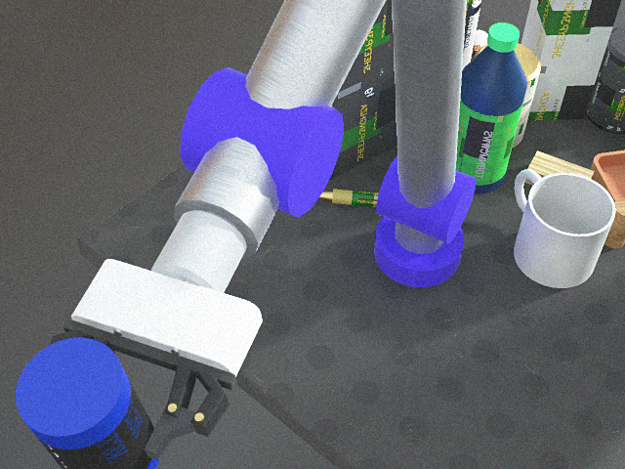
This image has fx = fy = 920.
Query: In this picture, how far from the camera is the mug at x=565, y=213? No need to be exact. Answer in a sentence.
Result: The mug at x=565, y=213 sits about 99 cm away.
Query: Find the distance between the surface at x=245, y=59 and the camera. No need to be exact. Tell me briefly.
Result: Around 215 cm.
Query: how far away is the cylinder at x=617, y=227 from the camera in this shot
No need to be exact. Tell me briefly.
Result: 97 cm from the camera.
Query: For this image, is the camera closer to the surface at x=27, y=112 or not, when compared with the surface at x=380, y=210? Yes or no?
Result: no
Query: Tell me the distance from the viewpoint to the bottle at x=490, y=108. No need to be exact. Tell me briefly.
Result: About 94 cm.
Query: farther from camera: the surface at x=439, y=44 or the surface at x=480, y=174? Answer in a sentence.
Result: That would be the surface at x=480, y=174.
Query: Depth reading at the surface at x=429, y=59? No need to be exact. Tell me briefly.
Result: Looks like 68 cm.
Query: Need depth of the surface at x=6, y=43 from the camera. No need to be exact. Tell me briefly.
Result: 218 cm, roughly.
